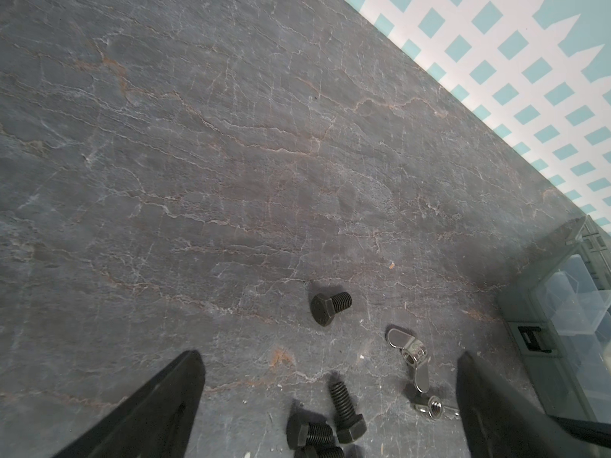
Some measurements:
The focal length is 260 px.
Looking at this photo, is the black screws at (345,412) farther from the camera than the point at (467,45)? no
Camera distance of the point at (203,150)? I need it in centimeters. about 22.6 cm
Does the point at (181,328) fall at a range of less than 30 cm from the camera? yes
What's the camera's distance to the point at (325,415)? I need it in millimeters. about 203 mm
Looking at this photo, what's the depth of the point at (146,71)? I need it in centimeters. about 22.7 cm
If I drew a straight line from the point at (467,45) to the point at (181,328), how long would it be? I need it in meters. about 0.532 m
